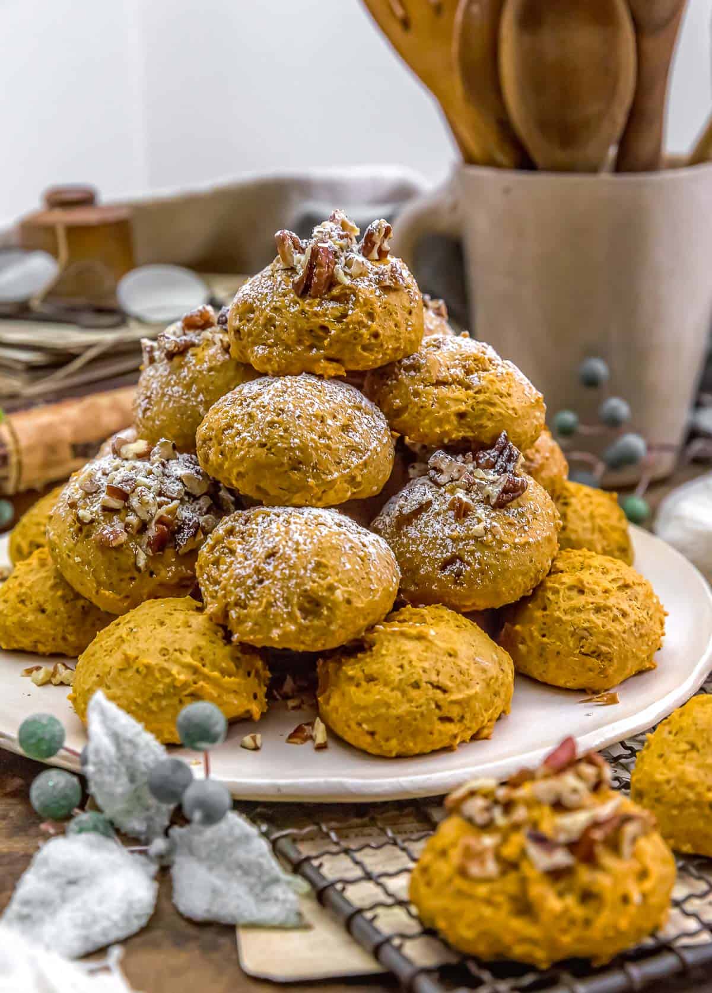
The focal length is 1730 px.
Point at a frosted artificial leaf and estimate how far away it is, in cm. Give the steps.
Position in the image: (124, 770)
Opposite edges: (98, 690), (146, 839)
Apparent size = sqrt((146 - 98)**2 + (839 - 690)**2) = 157 px
Actual size ~ 3.8 cm
Depth = focal length * actual size / apparent size = 1730 * 3.8 / 157 = 41.9 cm
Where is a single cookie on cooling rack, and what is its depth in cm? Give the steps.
Position in the image: (545, 866)
Opposite edges: (410, 880), (672, 858)
Apparent size = sqrt((672 - 410)**2 + (880 - 858)**2) = 263 px
Actual size ~ 5.8 cm
Depth = focal length * actual size / apparent size = 1730 * 5.8 / 263 = 38.2 cm
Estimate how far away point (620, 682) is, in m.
0.488
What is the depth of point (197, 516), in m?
0.492
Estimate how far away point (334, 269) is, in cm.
47.6
